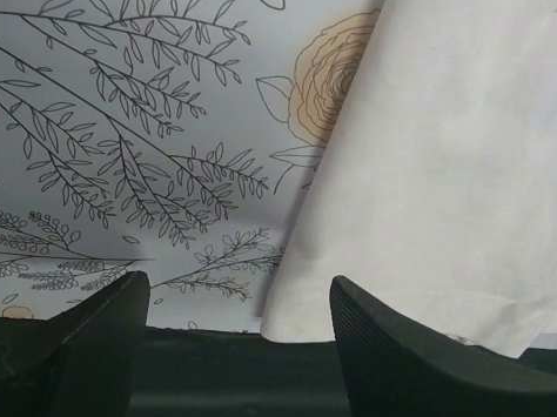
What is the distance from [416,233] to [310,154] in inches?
2.43

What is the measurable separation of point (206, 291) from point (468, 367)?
113 mm

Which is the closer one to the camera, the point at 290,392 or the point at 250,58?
the point at 250,58

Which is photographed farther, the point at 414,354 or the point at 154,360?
the point at 154,360

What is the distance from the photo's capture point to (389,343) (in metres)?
0.090

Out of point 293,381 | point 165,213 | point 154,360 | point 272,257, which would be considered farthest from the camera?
point 293,381

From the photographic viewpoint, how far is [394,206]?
0.166 metres

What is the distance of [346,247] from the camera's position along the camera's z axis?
0.174 m

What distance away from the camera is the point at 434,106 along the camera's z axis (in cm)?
14.2

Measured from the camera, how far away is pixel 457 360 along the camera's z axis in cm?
8.2

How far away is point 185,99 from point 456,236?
0.398ft

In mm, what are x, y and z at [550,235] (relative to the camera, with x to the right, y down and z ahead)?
(112, 11, 199)

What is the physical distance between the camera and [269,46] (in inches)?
4.62

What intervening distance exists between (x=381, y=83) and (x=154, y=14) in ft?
0.208

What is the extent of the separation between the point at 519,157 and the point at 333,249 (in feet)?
0.232

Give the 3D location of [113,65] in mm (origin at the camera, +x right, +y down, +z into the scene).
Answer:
(-40, -35, 110)

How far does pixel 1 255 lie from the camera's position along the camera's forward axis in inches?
5.45

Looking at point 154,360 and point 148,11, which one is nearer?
point 148,11

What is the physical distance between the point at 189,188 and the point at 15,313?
82mm

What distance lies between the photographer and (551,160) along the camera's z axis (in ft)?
0.558

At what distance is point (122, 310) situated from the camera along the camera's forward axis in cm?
11.7

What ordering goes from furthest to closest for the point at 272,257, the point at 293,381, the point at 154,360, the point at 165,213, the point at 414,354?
1. the point at 293,381
2. the point at 154,360
3. the point at 272,257
4. the point at 165,213
5. the point at 414,354

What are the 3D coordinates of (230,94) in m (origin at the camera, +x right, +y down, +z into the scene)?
(-0.013, -0.030, 0.123)
